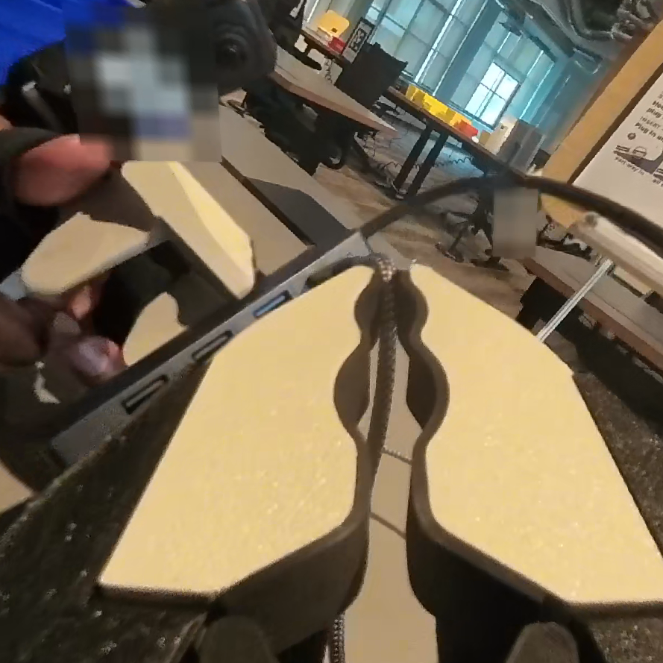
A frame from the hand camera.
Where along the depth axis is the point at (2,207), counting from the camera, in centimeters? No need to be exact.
21 cm.
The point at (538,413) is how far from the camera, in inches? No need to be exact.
Depth: 3 in.
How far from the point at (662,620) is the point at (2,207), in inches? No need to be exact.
I'd say 8 in.
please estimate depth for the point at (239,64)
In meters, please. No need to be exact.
The depth is 0.27 m.
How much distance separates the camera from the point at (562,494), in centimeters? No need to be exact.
Its depth is about 7 cm.
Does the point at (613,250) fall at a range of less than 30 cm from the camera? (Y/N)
N.
